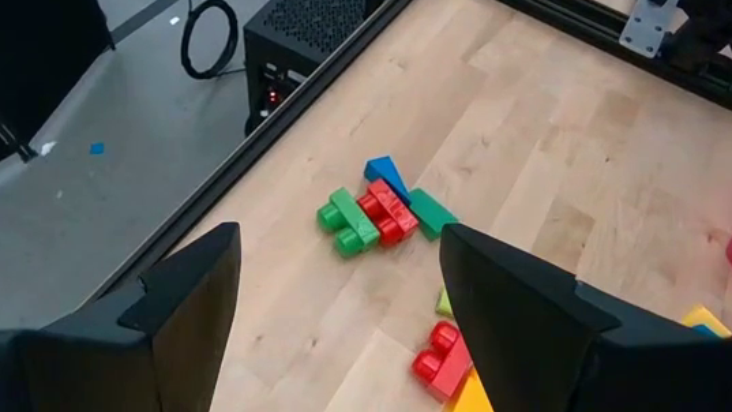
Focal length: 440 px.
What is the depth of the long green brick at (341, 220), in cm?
44.0
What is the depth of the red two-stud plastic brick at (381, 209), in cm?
44.8
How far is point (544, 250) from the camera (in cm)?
47.3
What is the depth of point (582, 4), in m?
0.665
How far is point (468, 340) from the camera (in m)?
0.096
